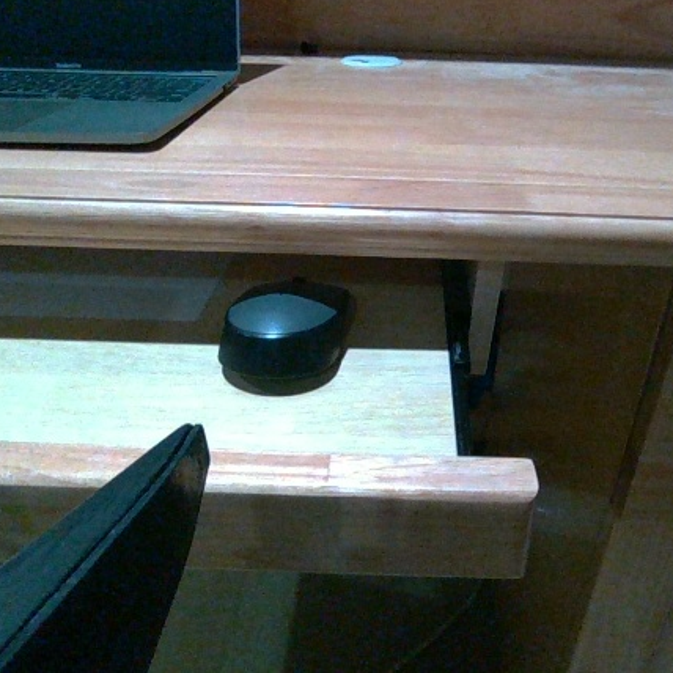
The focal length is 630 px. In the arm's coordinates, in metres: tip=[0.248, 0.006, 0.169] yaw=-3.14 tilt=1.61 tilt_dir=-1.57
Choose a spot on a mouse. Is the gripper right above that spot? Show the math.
Mouse: at (285, 335)
Going straight down, the gripper lands at: (441, 619)
Gap right in the picture ~ -0.063 m
Gap up in the picture ~ 0.176 m
Picture right, in the arm's axes = (cos(yaw), sin(yaw)) = (cos(-3.14), sin(-3.14)) = (-1.000, -0.002)
Picture up, in the arm's axes = (-sin(yaw), cos(yaw)) = (0.002, -1.000)
Move = gap right * picture right + gap up * picture up = -0.063 * (-1.000, -0.002) + 0.176 * (0.002, -1.000) = (0.063, -0.176) m
Target = tip + move = (0.248, 0.006) + (0.063, -0.176) = (0.311, -0.170) m
Length of the move = sqrt(0.063**2 + (-0.176)**2) = 0.187 m
Lined up (within 0.02 m)? 0.187 >= 0.02, so no
